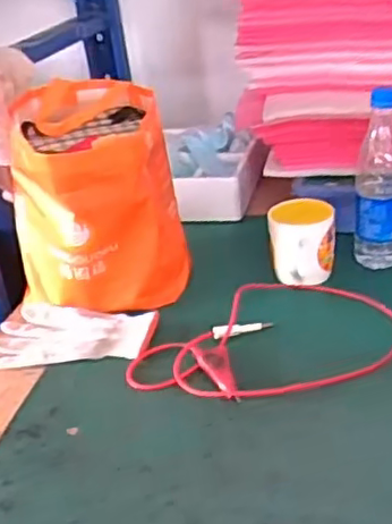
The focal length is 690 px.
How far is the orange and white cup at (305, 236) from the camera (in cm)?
88.3
